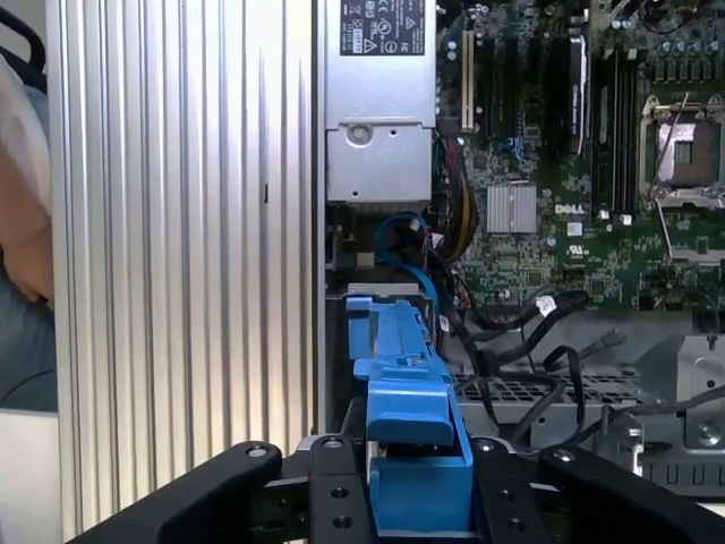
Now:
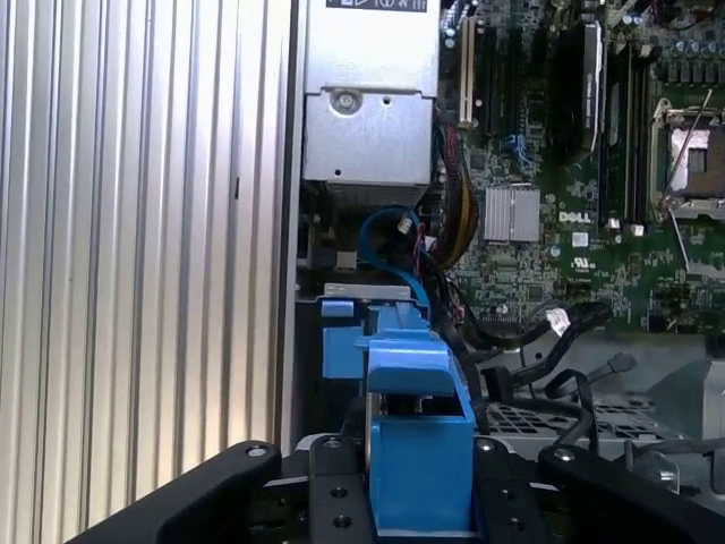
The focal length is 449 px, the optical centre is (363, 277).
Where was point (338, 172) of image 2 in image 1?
[355, 193]
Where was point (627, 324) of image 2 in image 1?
[618, 304]
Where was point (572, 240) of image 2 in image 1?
[567, 230]
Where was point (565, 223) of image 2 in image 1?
[561, 215]
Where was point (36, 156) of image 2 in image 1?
[93, 174]
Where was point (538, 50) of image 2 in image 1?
[532, 58]
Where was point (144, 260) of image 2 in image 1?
[190, 260]
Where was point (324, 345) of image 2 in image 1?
[349, 333]
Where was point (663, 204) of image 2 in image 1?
[651, 194]
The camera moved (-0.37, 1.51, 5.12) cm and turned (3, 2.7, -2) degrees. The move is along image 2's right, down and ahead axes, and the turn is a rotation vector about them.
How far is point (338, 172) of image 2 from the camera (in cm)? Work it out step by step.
In image 1: (355, 193)
Lens distortion: small
Corrected for the turn = (355, 193) rotated by (-3, -2.7, 2) degrees = (336, 216)
Disparity in y = 216 − 172 = 44 px
Pixels from centre = 216 − 277 = -61 px
Depth = (focal length × move down − pixels from centre × move ahead) ÷ disparity = (449 × 1.51 − (-61) × 5.12) ÷ 44 = (677.99 − (-312.32)) ÷ 44 = 990.31 ÷ 44 = 22.5 cm
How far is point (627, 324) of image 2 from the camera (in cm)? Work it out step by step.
In image 1: (618, 304)
Lens distortion: small
Corrected for the turn = (618, 304) rotated by (-3, -2.7, 2) degrees = (590, 335)
Disparity in x = 590 − 627 = -37 px
Pixels from centre = 590 − 363 = 227 px
Depth = (focal length × move right − pixels from centre × move ahead) ÷ disparity = (449 × (-0.37) − 227 × 5.12) ÷ (-37) = (-166.13 − 1162.24) ÷ (-37) = -1328.37 ÷ (-37) = 35.9 cm
